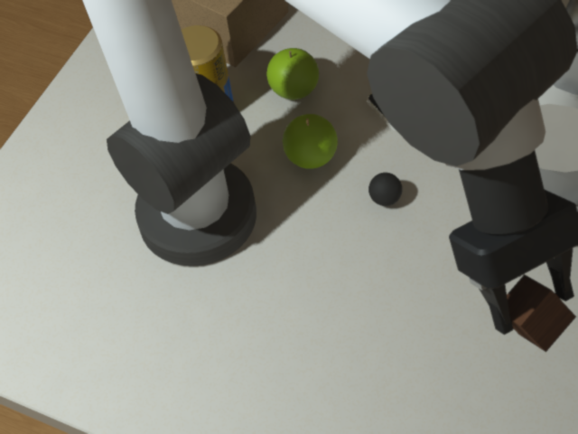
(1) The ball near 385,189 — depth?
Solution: about 1.44 m
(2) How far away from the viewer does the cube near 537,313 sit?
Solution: about 1.01 m
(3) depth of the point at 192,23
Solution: about 1.61 m
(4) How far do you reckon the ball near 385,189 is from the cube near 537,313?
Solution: about 0.45 m
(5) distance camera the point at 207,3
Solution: about 1.57 m
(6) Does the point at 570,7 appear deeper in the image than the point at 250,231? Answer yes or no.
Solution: no
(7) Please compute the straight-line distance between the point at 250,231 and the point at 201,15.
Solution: about 0.31 m
